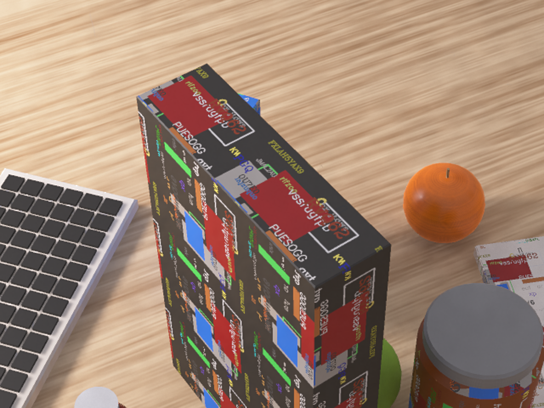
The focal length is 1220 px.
Between the box at (258,257) and the jar at (478,350), the one that comes first in depth is the box.
Between pixel (493,278) and pixel (10,59), the one that comes first in depth is pixel (493,278).
Between pixel (25,247) and pixel (368,371), the one that comes first in depth is pixel (368,371).
Between pixel (532,182) and pixel (281,223), the one that comes first in depth is pixel (281,223).
